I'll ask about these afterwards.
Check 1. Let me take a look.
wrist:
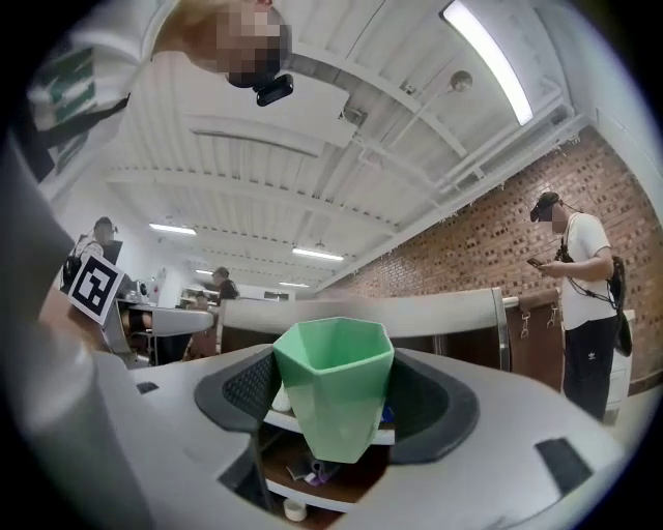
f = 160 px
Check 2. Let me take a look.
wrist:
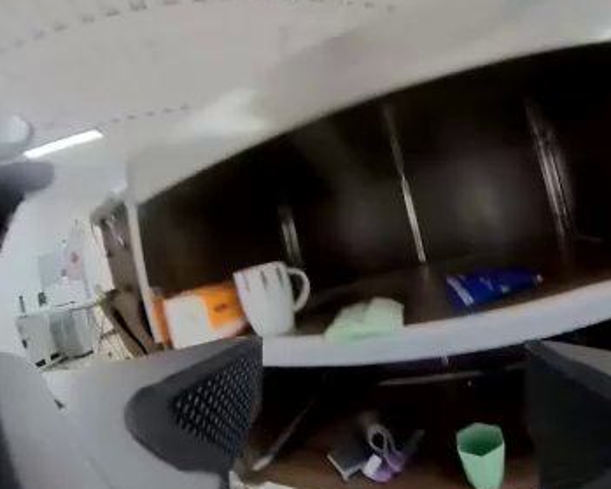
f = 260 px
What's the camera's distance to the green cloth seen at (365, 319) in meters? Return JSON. {"answer_m": 0.3}
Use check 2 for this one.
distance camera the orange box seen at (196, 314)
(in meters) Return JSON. {"answer_m": 0.4}
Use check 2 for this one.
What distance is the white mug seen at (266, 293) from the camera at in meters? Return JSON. {"answer_m": 0.4}
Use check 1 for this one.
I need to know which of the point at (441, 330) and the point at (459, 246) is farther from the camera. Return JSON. {"answer": "point at (459, 246)"}
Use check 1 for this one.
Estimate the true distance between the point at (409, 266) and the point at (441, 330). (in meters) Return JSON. {"answer_m": 2.6}
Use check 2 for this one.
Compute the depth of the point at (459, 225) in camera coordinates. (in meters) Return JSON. {"answer_m": 0.6}
